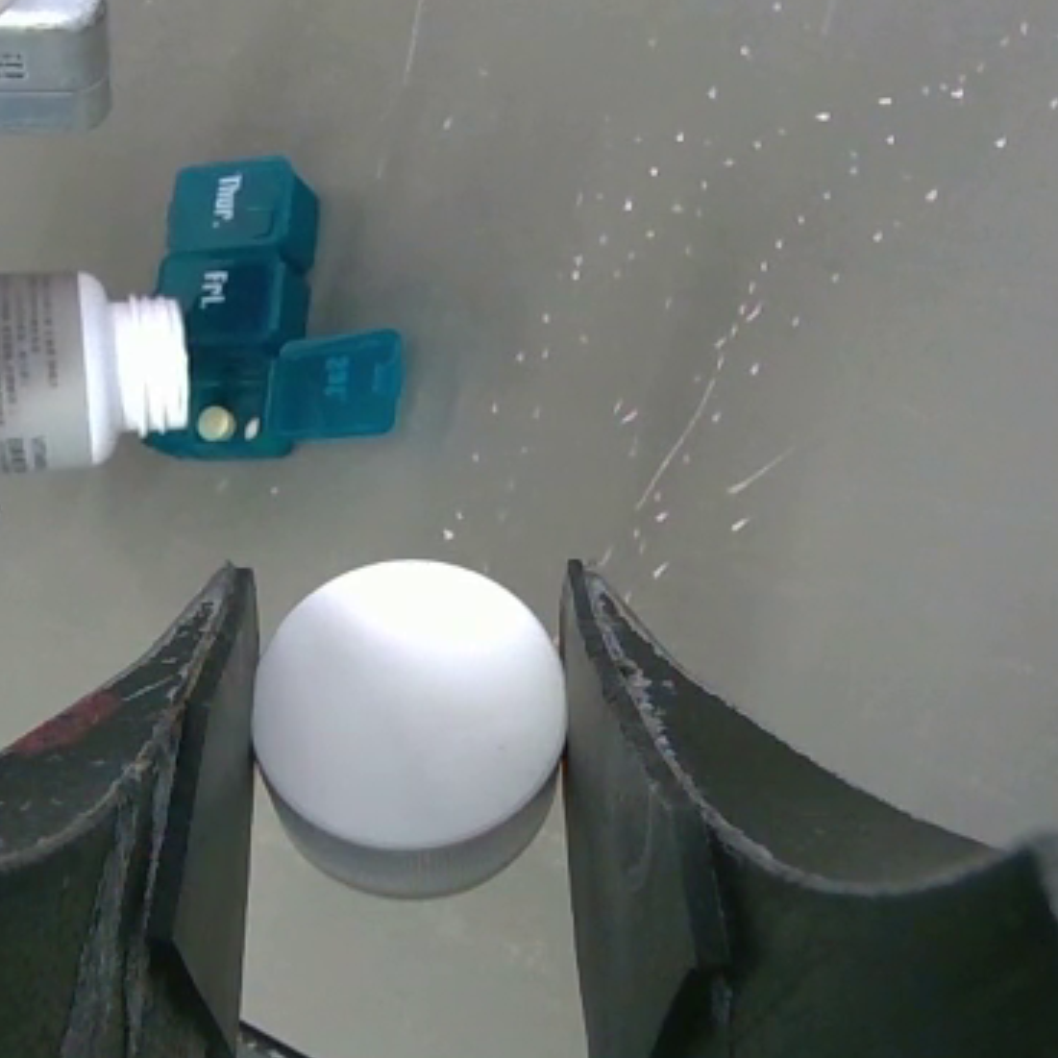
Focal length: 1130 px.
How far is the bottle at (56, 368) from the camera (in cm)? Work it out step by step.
Physical size ~ 4.8 cm
Edges: (56, 275), (56, 468)
Size in pixels = 468 - 275 = 193 px
Distance from the camera = focal length * physical size / size in pixels = 1130 * 4.8 / 193 = 28.1 cm
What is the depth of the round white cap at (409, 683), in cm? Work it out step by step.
Physical size ~ 4.0 cm
Edges: (409, 563), (409, 895)
Size in pixels = 895 - 563 = 332 px
Distance from the camera = focal length * physical size / size in pixels = 1130 * 4.0 / 332 = 13.6 cm
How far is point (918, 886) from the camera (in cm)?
4.2
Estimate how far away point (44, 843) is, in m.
0.064
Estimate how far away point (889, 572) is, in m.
0.264
